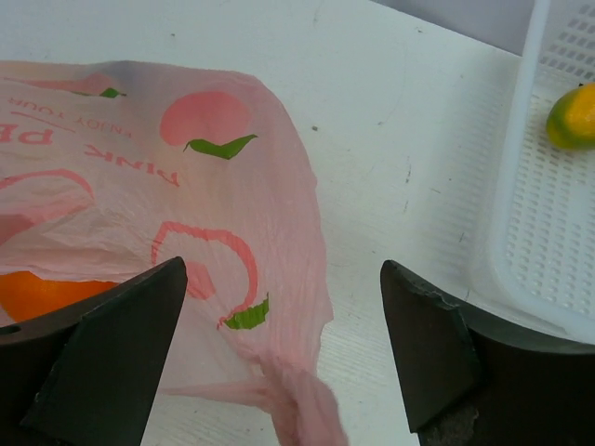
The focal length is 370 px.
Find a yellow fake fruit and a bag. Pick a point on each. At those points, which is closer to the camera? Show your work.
Yellow fake fruit: pixel (571, 120), depth ≈ 35.6 cm
Bag: pixel (137, 164), depth ≈ 22.8 cm
Comparison: 22.8 < 35.6
Closer to the camera: bag
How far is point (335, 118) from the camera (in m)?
0.403
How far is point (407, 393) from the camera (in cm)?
11.8
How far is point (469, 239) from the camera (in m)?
0.363
